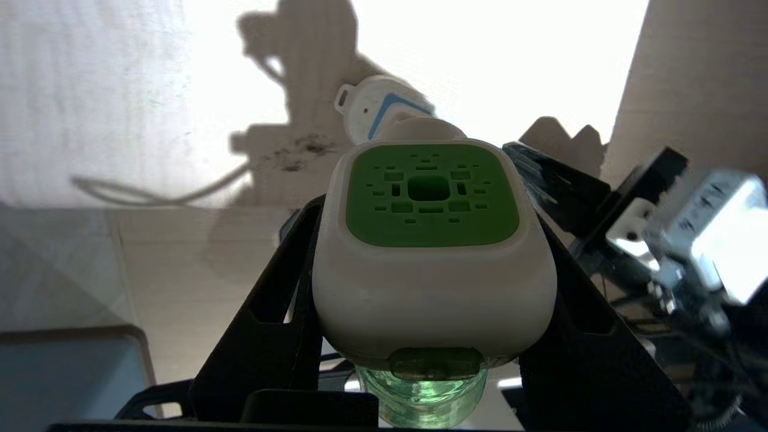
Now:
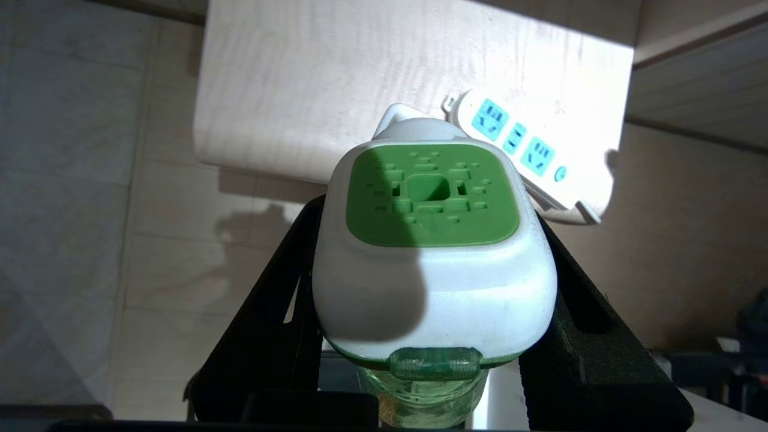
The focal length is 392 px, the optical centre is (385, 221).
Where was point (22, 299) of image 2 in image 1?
[23, 245]
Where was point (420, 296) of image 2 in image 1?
moved
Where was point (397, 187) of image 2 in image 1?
moved
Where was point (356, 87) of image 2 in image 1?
[199, 94]
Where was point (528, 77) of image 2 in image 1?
[469, 33]
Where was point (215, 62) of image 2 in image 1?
out of view
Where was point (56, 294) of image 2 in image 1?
[53, 238]
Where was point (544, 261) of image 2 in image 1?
on the gripper
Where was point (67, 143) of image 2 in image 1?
out of view
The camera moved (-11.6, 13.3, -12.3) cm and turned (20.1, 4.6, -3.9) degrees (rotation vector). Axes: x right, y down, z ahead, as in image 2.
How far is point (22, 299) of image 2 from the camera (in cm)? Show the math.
Match in image 1: (23, 245)
Lens distortion: small
Without the rotation = (23, 245) rotated by (-20.1, -4.6, 3.9) degrees = (-80, 370)
Shift in x = -80 - 22 = -102 px
Pixels from centre = -80 - 385 = -465 px
Depth = (focal length · move right - pixels from centre · move ahead) / shift = (392 · (-11.6) - (-465) · (-12.3)) / (-102) = (-4547.2 - 5719.5) / (-102) = -10266.7 / (-102) = 100.7 cm
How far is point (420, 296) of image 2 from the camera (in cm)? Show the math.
Match in image 1: it moved, so can't triangulate
Estimated depth ≈ 7.1 cm
